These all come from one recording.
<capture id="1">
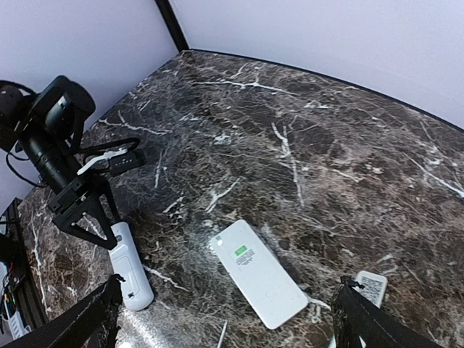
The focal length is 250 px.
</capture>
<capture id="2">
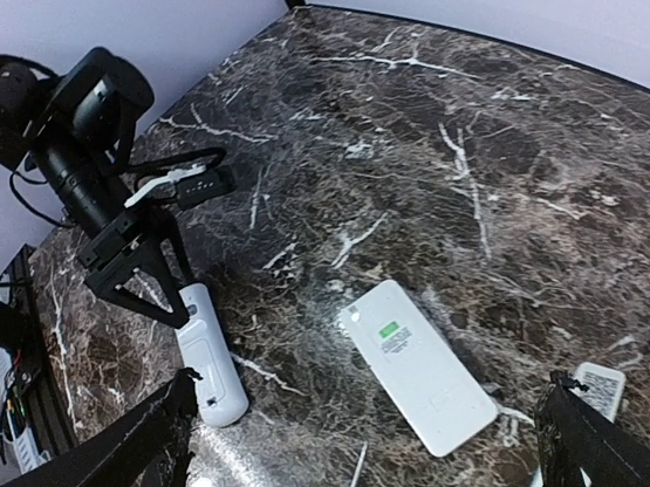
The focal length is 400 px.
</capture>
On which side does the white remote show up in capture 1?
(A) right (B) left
(B)
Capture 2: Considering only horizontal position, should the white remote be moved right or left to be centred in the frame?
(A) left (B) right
(B)
